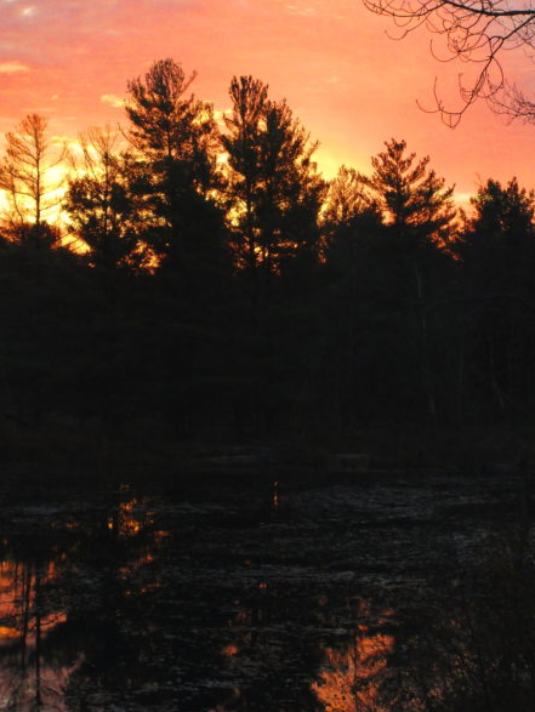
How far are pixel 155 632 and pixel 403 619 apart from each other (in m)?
3.12

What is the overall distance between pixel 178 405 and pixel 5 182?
12.7 meters

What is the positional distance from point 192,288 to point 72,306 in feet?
15.3

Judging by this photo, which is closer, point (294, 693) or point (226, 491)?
point (294, 693)

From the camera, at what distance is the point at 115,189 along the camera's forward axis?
37223 millimetres

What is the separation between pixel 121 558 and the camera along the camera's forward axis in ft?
57.9

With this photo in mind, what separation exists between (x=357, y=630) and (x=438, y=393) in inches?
1502

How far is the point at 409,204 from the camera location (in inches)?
1952

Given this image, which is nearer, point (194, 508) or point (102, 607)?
point (102, 607)

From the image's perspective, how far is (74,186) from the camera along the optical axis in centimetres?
3817

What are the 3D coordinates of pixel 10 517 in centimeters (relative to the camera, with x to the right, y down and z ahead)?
(-575, 360, 2222)

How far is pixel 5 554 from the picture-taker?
58.6ft

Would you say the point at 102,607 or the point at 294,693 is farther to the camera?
the point at 102,607

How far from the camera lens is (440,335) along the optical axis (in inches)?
1852

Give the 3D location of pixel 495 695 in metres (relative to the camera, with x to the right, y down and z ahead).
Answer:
(1.36, 2.03, 6.16)

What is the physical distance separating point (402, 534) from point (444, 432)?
20925mm

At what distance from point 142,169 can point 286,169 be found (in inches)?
237

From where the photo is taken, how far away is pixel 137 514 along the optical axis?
23.0 meters

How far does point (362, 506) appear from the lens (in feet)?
80.7

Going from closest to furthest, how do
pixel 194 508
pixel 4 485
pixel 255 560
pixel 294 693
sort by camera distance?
pixel 294 693 < pixel 255 560 < pixel 194 508 < pixel 4 485

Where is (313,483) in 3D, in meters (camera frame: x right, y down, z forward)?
(1.33, 3.71, 29.53)

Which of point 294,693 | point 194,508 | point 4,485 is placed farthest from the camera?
point 4,485

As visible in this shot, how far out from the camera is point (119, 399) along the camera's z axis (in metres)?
38.0
